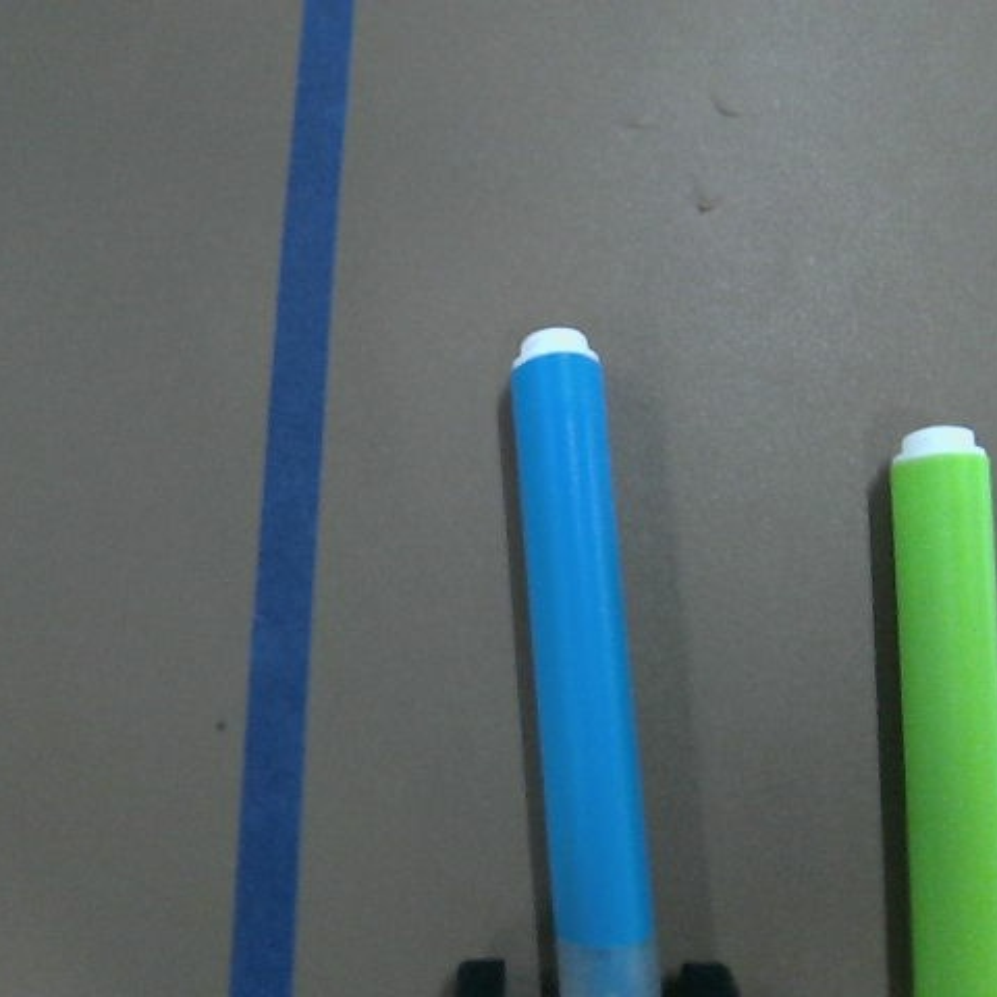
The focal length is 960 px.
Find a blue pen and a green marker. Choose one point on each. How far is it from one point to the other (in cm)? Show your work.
Blue pen: pixel (574, 566), depth ≈ 15.4 cm
Green marker: pixel (956, 757), depth ≈ 15.0 cm
Offset in the image plane ≈ 6.7 cm
Depth offset = 15.4 - 15.0 = 0.4 cm
Total distance = √(offset in the image plane² + depth offset²) = √(6.7² + 0.4²) = 6.7 cm
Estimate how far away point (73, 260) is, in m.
0.18
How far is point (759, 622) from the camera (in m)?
0.17
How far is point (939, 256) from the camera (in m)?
0.18
